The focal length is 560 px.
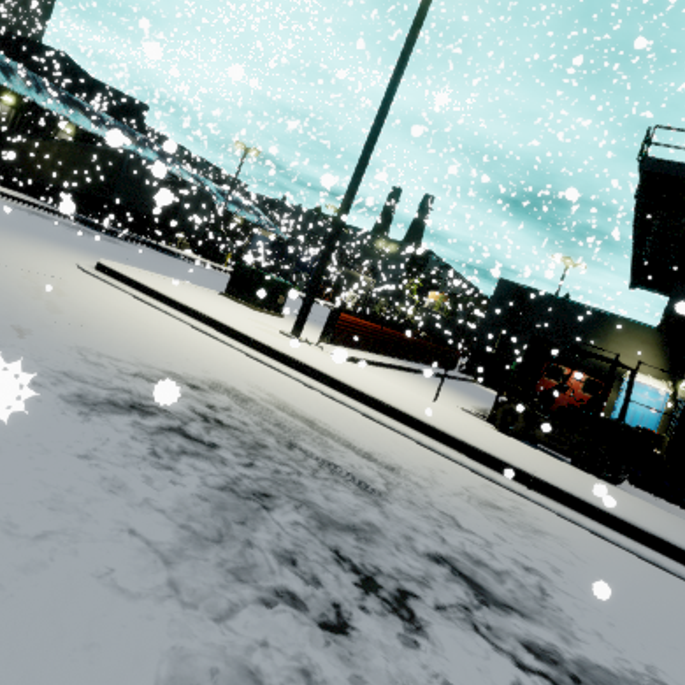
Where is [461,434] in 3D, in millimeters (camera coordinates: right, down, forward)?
(1695, 1275, 8629)

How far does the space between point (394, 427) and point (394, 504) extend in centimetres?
328

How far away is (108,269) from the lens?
11.9 metres

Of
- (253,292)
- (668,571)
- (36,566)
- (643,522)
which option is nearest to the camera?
(36,566)

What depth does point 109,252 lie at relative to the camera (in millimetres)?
19090

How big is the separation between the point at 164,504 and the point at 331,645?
1.24 meters

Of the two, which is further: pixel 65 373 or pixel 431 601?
pixel 65 373

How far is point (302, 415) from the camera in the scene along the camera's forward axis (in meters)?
7.09

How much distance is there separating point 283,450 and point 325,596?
2.22 metres

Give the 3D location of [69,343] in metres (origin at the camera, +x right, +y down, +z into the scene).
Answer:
(-2.93, -0.01, 5.88)

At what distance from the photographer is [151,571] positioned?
2.77 m

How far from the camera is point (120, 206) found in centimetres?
3026

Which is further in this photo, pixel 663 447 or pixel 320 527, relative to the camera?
pixel 663 447

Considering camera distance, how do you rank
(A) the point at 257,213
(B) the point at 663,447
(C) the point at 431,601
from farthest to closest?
1. (A) the point at 257,213
2. (B) the point at 663,447
3. (C) the point at 431,601

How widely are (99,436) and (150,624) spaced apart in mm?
1819

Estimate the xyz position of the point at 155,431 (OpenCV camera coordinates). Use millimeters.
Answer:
(-1490, 673, 4492)

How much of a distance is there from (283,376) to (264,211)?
66.7m

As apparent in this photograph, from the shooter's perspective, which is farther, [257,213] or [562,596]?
[257,213]

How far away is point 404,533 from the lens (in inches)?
184

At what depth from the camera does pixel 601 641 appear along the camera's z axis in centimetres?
428

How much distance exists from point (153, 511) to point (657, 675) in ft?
11.2

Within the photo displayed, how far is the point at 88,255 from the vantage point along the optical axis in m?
15.2

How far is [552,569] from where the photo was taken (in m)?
5.34
